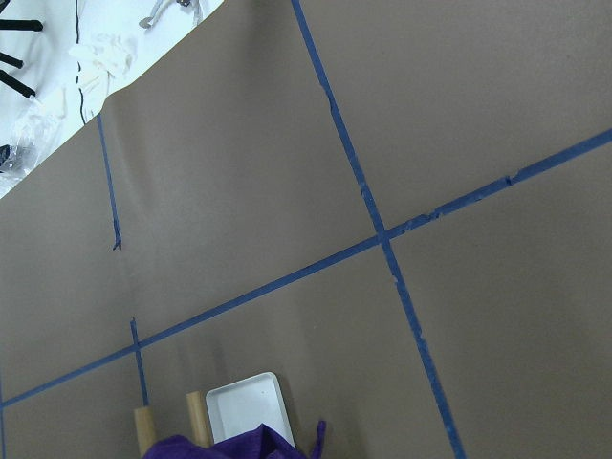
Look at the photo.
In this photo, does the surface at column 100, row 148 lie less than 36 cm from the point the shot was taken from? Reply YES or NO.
NO
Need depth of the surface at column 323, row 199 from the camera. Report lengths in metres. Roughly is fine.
0.50 m
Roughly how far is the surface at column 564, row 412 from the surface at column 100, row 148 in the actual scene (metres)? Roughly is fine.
0.73 m
